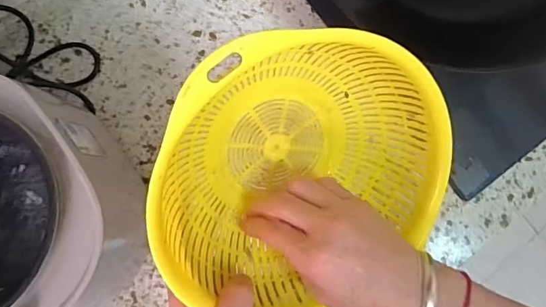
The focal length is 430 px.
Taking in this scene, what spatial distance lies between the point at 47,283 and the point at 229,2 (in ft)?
1.300

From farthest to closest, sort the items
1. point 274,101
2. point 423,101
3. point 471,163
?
point 471,163 > point 274,101 > point 423,101

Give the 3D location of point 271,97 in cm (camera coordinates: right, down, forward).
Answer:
(0.0, -4.5, 33.9)

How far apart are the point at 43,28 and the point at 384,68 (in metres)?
0.495

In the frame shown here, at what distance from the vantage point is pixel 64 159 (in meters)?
0.420

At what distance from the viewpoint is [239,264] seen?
0.348 m

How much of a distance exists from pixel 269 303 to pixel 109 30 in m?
0.443

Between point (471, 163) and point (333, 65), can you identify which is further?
point (471, 163)

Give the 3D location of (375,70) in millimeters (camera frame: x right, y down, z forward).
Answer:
(77, -62, 312)

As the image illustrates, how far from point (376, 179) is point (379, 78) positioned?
9.4cm

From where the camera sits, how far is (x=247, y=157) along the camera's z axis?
1.161ft

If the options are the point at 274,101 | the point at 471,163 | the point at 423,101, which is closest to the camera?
the point at 423,101

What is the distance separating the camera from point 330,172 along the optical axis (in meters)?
0.384

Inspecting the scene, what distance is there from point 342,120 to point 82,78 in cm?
39.1

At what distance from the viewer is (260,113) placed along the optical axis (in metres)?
0.342

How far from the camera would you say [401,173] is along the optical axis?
0.355 meters

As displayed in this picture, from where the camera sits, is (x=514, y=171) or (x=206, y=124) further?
(x=514, y=171)

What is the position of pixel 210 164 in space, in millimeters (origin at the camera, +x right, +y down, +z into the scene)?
(-46, 8, 340)

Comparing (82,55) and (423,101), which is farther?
(82,55)

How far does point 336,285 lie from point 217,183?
4.91 inches

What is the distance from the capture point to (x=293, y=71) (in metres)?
0.330

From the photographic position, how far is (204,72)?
223mm

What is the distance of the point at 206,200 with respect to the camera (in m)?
0.343
